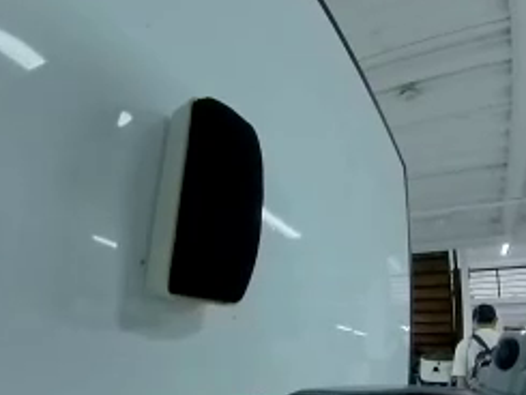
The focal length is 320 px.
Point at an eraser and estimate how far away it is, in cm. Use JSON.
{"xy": [205, 200], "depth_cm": 16.8}
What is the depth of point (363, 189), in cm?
51.6
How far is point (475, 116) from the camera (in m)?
2.053
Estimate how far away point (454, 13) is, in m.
1.416
